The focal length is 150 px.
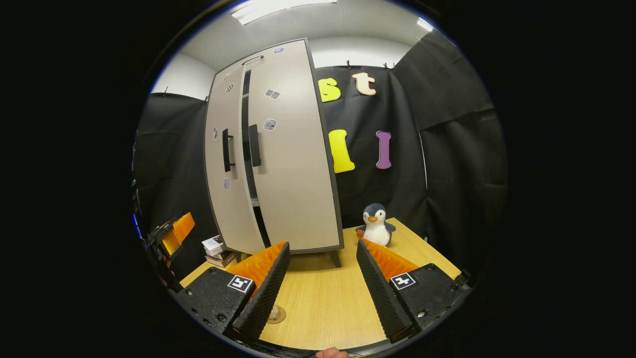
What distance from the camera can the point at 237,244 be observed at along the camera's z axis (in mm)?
437

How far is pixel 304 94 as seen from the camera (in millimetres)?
370

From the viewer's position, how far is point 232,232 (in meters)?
0.433

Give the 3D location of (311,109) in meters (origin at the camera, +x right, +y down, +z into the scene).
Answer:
(-0.021, -0.273, 0.380)

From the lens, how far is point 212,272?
6.3cm

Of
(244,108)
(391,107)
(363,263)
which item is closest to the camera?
(363,263)

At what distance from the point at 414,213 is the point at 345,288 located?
0.920 m

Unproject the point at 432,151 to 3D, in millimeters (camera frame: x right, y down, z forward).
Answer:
(801, -312, 777)

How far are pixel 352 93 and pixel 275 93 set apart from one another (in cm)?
74.0

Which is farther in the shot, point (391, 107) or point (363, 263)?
point (391, 107)

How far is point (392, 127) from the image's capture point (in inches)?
34.09

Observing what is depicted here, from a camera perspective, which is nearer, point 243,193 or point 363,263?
point 363,263

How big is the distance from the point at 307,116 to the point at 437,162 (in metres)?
0.929

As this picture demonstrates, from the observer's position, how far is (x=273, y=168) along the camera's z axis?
410 millimetres

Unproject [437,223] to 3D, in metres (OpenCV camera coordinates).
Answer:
(0.897, 0.281, 0.808)

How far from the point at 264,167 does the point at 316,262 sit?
1.385 feet

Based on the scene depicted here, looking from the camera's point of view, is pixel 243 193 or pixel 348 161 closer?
pixel 243 193

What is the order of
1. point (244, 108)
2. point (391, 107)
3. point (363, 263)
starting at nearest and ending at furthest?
point (363, 263)
point (244, 108)
point (391, 107)

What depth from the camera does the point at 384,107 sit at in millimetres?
837

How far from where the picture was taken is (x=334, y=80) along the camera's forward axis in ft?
2.649

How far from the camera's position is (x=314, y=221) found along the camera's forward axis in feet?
1.409

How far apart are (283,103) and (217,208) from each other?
1.517 ft

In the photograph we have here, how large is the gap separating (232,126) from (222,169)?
16.0cm
